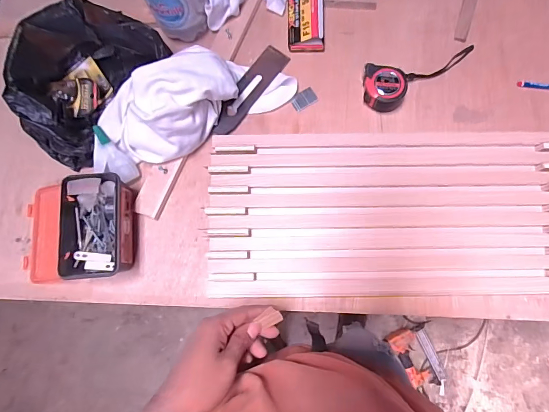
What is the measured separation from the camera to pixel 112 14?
1.782 ft

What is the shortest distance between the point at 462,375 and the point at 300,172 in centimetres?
119.3

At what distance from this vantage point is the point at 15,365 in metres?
1.421

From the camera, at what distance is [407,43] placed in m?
0.577

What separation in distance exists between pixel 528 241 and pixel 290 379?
410 millimetres

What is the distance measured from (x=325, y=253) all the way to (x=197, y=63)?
1.077 ft

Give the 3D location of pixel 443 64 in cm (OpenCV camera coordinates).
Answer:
(29.1, -24.4, 56.3)

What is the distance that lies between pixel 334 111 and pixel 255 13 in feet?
0.747

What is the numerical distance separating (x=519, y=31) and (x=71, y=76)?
0.768 metres

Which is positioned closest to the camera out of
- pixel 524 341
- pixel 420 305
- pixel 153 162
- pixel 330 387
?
pixel 330 387

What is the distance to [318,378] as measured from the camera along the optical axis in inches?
13.49

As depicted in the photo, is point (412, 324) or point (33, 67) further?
point (412, 324)

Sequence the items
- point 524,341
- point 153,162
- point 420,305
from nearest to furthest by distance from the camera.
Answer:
point 420,305
point 153,162
point 524,341

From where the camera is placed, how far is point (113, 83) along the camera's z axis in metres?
0.597

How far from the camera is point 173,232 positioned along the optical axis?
1.791ft

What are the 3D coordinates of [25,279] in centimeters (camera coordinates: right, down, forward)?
(-37.4, 11.1, 55.6)

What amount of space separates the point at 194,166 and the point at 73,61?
0.278 m

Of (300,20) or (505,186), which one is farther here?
(300,20)

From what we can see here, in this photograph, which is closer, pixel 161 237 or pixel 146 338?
pixel 161 237

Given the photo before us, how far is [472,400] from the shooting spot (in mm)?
1220

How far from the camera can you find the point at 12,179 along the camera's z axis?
575mm

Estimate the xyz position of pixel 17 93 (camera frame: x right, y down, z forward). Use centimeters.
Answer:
(-36.9, -16.3, 53.3)

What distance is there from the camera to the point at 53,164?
1.917 feet
